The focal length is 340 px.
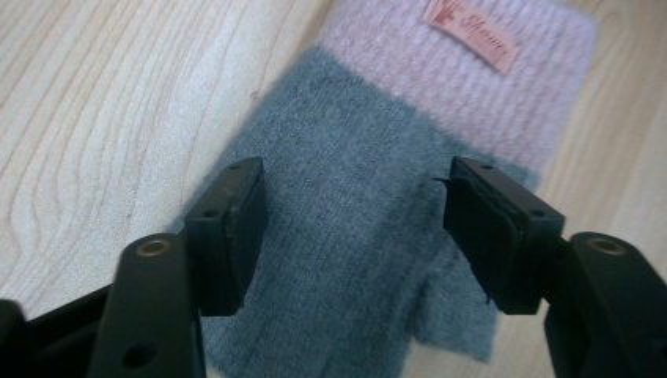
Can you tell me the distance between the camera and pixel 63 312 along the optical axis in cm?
6.0

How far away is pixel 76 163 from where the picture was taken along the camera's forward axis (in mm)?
120

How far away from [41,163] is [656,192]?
24.1 cm

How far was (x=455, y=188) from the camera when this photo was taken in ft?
0.294

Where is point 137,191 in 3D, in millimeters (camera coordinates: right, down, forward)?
(-69, 1, 121)

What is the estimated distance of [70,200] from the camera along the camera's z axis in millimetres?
118

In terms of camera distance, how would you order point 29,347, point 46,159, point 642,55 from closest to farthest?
point 29,347, point 46,159, point 642,55

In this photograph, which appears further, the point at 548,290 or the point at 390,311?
the point at 390,311

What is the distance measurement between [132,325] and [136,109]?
99 mm

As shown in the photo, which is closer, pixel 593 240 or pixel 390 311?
pixel 593 240

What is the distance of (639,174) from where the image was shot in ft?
0.472

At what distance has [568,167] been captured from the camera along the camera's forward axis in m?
0.141

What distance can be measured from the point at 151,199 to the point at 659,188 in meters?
0.205

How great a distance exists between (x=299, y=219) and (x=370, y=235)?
21 millimetres

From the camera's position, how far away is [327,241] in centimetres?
9.7

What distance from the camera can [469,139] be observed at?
0.109 metres

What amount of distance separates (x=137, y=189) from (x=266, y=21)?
0.266 ft

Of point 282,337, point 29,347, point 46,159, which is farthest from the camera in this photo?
point 46,159

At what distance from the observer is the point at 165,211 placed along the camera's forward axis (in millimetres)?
121

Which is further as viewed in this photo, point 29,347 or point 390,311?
point 390,311

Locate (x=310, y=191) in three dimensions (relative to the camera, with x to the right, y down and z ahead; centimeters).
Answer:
(-0.6, 0.1, 10.0)

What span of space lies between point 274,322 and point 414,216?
5.0 cm

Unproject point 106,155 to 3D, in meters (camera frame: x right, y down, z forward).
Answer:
(-0.081, -0.012, 0.121)
